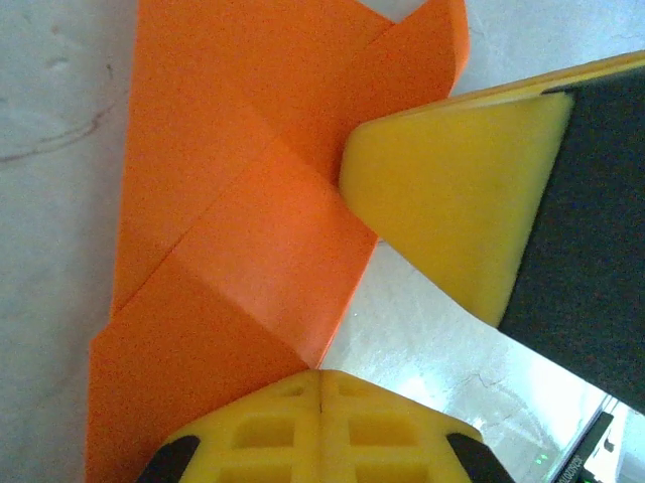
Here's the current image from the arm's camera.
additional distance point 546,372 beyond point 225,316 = 14.9 cm
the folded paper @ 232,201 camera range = 6.8 cm
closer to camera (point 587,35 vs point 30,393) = point 30,393
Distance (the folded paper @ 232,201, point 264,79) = 2.1 cm
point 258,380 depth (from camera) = 8.1 cm
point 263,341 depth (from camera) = 7.9 cm
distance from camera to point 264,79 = 6.6 cm
